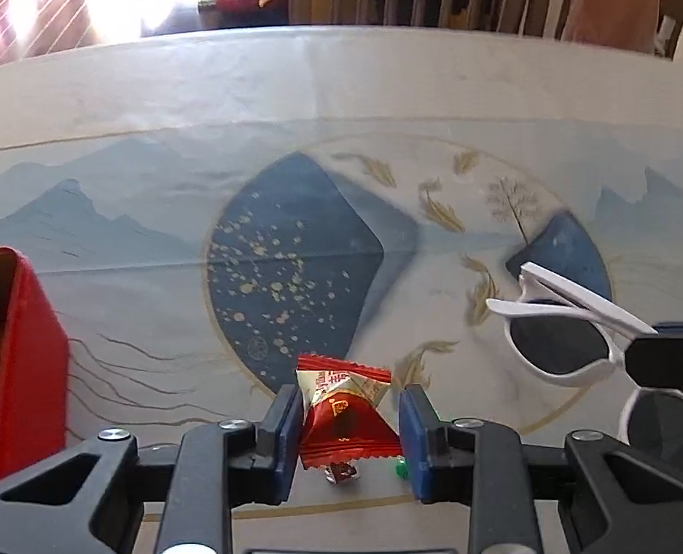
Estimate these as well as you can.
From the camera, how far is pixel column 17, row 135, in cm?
Roughly 38.8 cm.

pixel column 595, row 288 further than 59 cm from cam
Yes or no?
no

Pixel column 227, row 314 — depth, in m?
Roughly 0.280 m.

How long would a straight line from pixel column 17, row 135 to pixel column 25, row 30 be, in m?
Looks like 2.762 m.

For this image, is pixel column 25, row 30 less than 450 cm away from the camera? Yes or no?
yes

